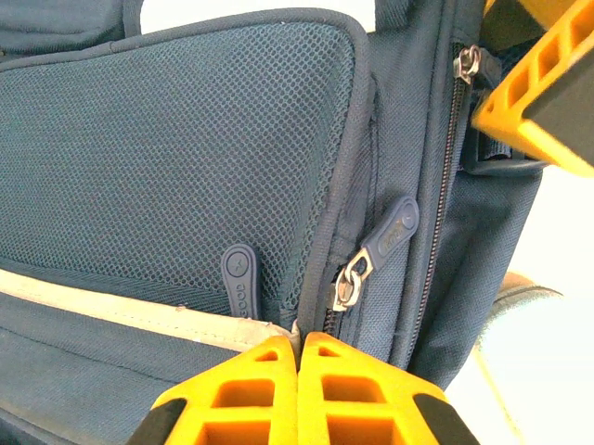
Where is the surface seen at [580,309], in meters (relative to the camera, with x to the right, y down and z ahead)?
(0.158, 0.048, 0.198)

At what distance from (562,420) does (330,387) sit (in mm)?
202

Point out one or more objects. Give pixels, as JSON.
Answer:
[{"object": "mesh pocket", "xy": [186, 158]}]

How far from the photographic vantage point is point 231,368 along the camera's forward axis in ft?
0.24

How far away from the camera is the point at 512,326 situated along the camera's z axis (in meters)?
0.20

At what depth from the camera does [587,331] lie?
0.645ft

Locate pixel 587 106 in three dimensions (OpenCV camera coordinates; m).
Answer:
(0.067, -0.026, 0.082)

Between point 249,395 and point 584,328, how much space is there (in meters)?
0.21

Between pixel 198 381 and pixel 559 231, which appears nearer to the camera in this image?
pixel 198 381

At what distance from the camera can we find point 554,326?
19.8cm

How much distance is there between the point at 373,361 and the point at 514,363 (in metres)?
0.17

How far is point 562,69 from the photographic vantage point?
0.255 ft

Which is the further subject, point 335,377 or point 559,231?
point 559,231

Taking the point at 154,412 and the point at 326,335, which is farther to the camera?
the point at 326,335

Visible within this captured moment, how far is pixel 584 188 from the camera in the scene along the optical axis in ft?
0.73

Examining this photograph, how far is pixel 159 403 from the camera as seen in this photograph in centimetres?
6.3

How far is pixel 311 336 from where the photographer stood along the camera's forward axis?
0.09 m
